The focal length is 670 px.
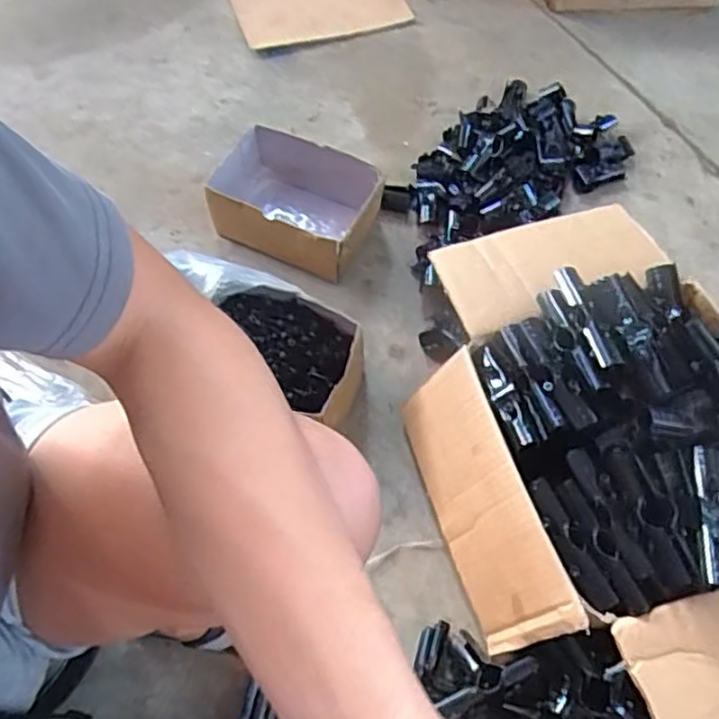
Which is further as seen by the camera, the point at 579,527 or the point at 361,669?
the point at 579,527

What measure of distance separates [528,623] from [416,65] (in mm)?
929

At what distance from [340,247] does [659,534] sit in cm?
49.2

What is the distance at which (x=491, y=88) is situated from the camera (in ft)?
3.69

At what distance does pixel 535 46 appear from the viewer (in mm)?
1158

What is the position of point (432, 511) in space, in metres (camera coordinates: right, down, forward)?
(0.083, 0.174, 0.768)

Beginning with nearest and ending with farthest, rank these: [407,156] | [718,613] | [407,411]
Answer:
[718,613]
[407,411]
[407,156]

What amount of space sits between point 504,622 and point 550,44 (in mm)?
958

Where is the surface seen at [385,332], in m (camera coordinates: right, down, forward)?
(0.035, -0.037, 0.910)

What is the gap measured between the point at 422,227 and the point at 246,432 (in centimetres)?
73.2

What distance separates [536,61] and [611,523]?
33.67 inches

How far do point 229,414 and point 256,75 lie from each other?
3.314 feet

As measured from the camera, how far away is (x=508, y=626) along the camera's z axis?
2.241ft

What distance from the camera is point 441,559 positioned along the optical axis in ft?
2.48

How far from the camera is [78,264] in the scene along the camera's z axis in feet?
0.96

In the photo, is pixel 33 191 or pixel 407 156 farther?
pixel 407 156

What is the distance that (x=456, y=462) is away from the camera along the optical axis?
74.6cm

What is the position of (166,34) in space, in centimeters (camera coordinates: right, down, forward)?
(-34.6, -58.1, 119.8)

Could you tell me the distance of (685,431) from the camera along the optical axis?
0.65 metres

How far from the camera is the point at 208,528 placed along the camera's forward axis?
0.944 ft

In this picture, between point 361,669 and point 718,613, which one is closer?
point 361,669

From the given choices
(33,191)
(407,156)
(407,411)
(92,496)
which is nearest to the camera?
(33,191)

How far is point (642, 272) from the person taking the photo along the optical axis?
0.76 m
